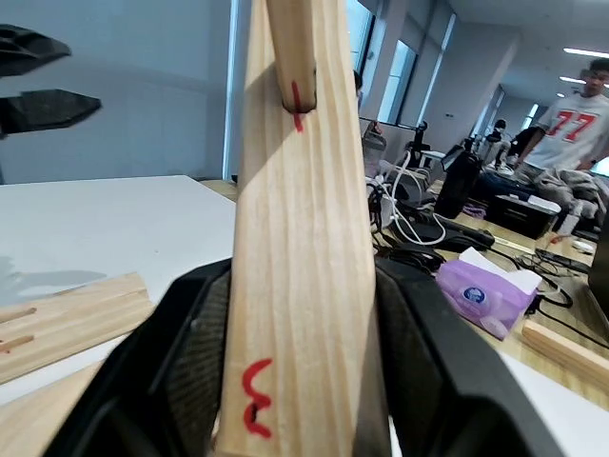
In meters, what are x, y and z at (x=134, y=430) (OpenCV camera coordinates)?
(-0.030, 0.033, 0.051)

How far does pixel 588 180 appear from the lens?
120.8 cm

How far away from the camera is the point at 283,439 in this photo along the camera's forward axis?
0.067 m

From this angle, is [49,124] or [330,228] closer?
[330,228]

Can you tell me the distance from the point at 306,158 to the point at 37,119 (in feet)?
0.793

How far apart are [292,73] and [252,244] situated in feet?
0.180

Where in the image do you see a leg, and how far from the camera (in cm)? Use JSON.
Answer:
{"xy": [304, 287], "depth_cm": 8.1}

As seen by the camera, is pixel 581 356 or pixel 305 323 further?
pixel 581 356

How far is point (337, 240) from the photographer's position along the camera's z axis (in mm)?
86

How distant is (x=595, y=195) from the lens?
1190mm

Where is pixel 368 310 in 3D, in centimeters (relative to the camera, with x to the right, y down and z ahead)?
(1.8, 1.8, 7.9)

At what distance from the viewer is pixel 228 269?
3.32 inches

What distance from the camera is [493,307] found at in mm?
415

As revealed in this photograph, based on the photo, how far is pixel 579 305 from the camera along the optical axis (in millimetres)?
582

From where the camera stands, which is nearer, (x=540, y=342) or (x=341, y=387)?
(x=341, y=387)

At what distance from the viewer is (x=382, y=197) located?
25.87 inches

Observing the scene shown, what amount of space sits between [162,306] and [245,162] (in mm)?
52

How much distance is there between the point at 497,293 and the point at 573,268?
572mm
